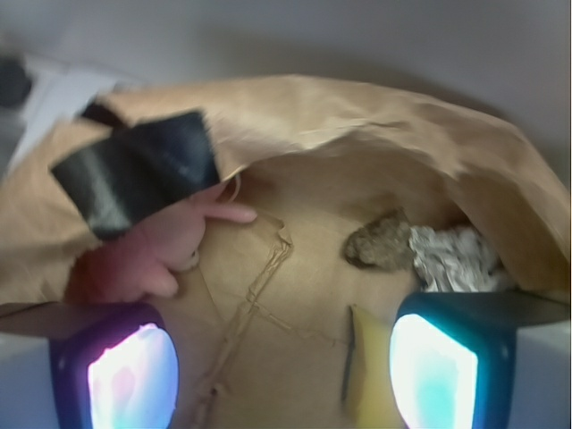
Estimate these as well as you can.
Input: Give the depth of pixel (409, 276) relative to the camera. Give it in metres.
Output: 0.184 m.
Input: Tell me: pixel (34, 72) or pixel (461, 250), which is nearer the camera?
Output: Pixel (461, 250).
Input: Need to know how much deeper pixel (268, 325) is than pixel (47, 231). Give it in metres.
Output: 0.106 m.
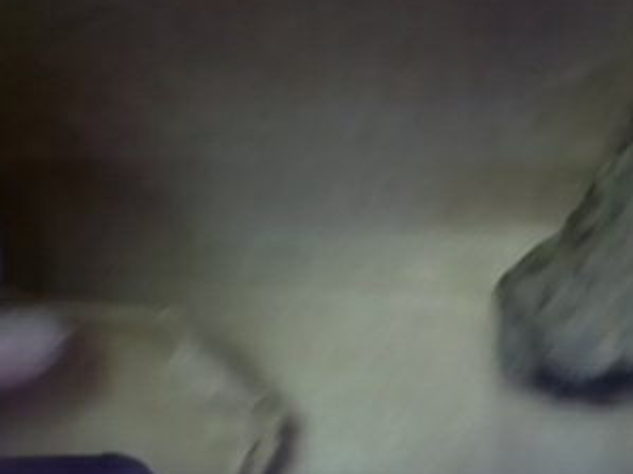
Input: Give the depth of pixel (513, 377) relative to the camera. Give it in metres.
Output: 0.099 m.
